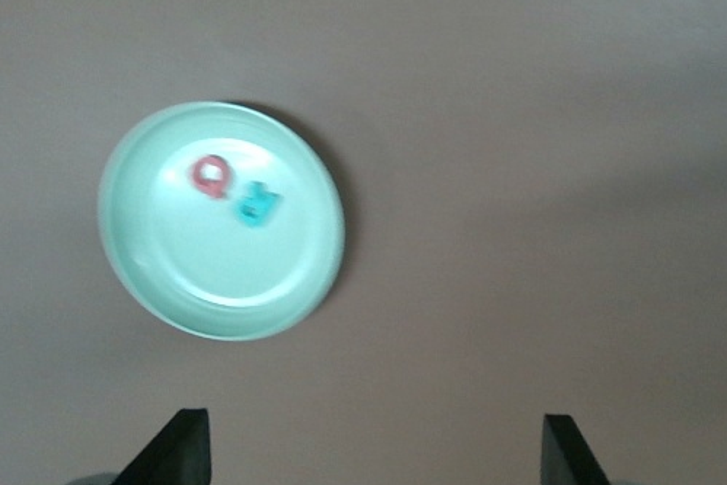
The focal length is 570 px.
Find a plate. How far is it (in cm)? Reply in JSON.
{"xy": [222, 213], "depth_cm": 47.8}
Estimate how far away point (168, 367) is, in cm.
52.0
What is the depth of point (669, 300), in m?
0.482
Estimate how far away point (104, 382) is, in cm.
52.6
